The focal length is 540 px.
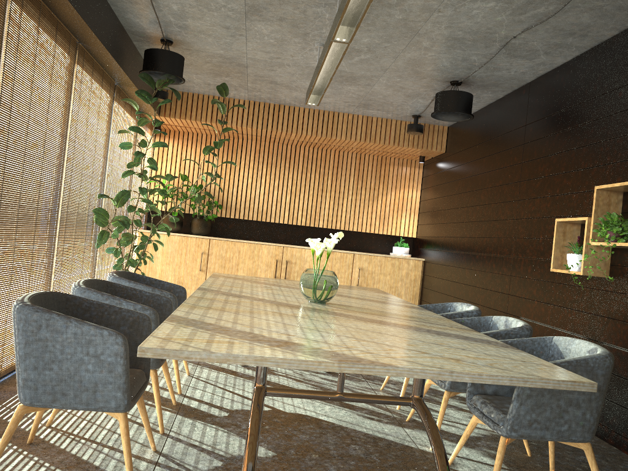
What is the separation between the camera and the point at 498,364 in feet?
7.78

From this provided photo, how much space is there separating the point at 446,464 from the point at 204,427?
1932mm

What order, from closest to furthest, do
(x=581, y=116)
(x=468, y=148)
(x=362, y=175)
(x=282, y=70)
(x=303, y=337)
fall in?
(x=303, y=337)
(x=581, y=116)
(x=282, y=70)
(x=468, y=148)
(x=362, y=175)

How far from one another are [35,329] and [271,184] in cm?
728

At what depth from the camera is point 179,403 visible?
429 centimetres

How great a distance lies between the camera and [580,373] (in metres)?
2.99

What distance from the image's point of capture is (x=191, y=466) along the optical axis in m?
3.17

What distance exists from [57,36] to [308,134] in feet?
14.8

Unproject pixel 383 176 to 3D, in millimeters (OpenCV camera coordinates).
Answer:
(1284, -1092, 10031)

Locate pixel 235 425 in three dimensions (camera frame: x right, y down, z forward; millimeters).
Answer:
(-564, 1370, 3925)

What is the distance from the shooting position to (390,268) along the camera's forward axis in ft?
30.9

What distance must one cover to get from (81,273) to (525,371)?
526 cm

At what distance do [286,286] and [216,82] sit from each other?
13.0ft

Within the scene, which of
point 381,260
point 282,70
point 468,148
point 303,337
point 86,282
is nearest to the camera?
point 303,337

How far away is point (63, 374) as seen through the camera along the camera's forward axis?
269 cm

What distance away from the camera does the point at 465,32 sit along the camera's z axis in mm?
5145

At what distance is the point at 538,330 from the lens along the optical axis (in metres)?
5.60

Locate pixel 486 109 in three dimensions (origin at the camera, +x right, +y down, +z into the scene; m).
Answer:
(2.38, -1.74, 7.50)

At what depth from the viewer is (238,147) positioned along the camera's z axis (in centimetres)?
973

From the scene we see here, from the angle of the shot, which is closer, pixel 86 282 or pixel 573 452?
pixel 86 282

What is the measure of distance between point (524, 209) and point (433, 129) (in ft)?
10.6

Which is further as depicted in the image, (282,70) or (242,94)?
(242,94)

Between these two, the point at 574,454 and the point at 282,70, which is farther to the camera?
the point at 282,70
